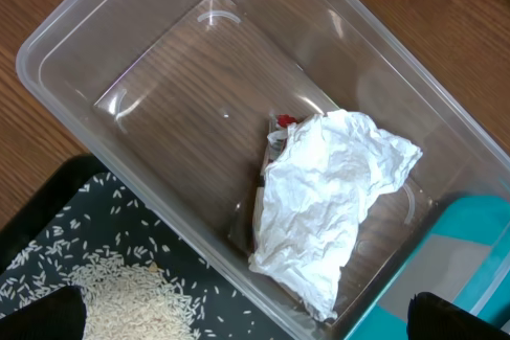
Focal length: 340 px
In the gripper's forward direction, the gap from the tips to the white tissue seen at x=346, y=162 measures 18.6 centimeters.
The off-center distance of the white tissue from the gripper centerline is 8.0 centimeters right.
